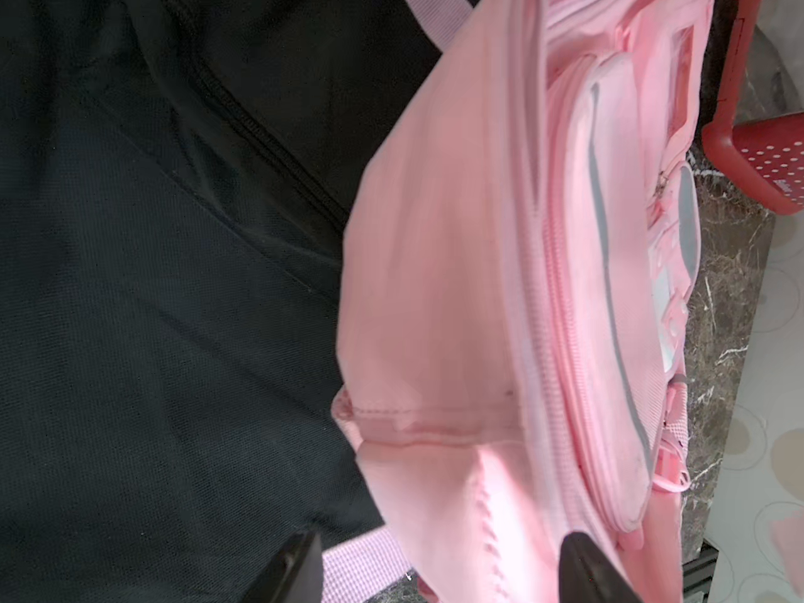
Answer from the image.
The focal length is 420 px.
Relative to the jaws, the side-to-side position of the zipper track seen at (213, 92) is 98 mm to the left.
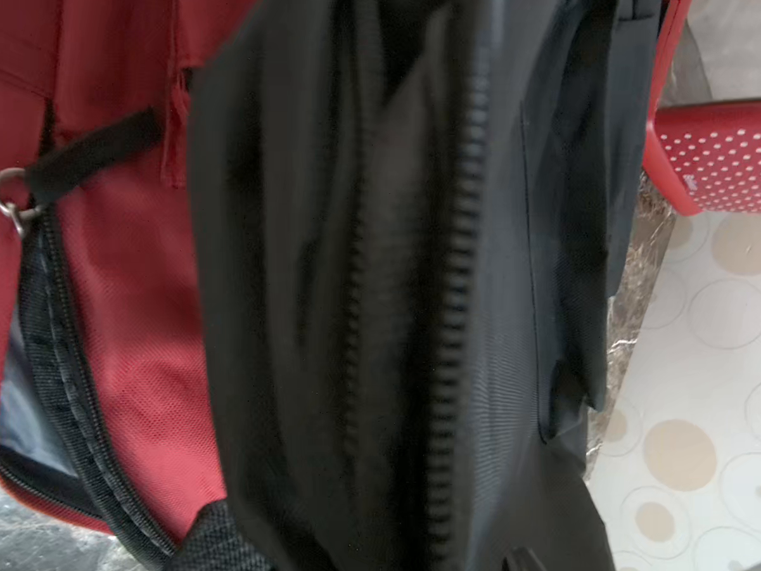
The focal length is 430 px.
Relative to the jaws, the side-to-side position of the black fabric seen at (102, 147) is 96 mm to the left.
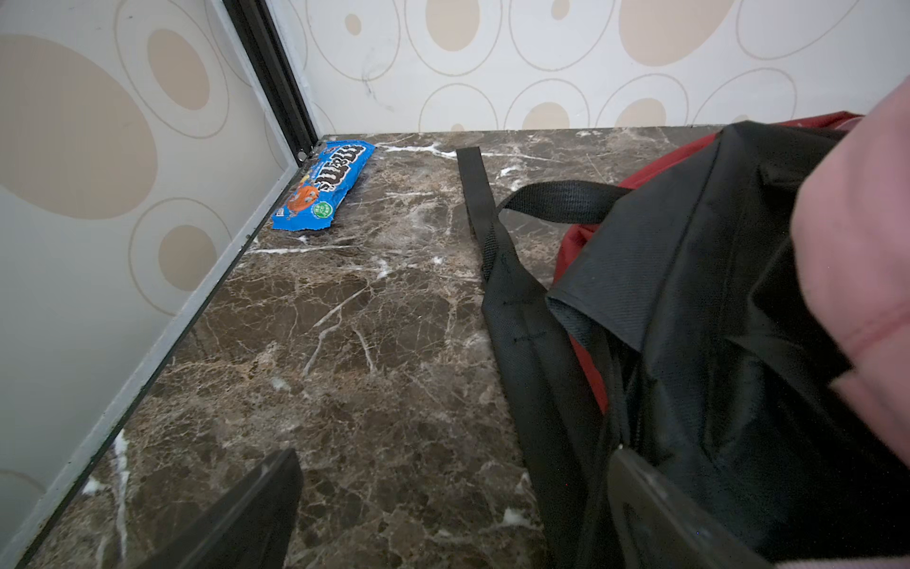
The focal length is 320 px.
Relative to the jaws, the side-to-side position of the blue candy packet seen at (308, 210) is 128 mm to the left.
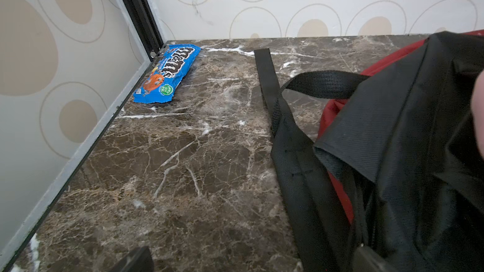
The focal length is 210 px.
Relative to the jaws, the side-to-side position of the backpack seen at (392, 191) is 86 mm to the right.
